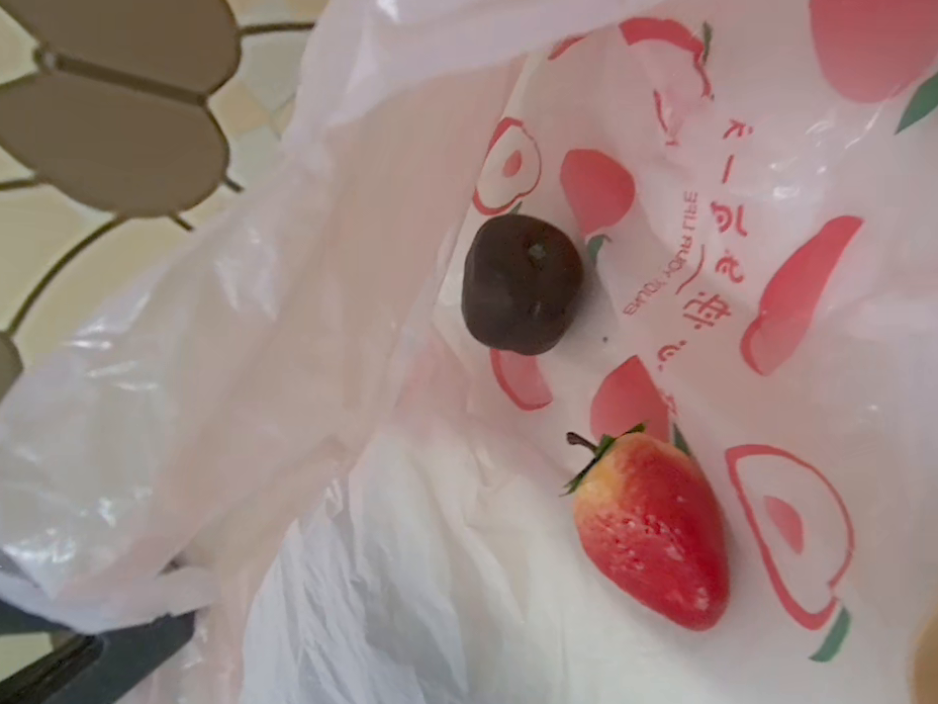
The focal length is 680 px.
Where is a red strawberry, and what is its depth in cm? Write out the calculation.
Location: (646, 504)
Edge pixels: (580, 539), (723, 522)
Size in the image = √((723 − 580)² + (539 − 522)²) = 144 px
True size ≈ 5.8 cm
Distance from the camera = focal length × true size / size in the image = 680 × 5.8 / 144 = 27.4 cm
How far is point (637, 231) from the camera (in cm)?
30.4
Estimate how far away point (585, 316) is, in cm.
33.4
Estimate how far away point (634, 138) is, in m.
0.308
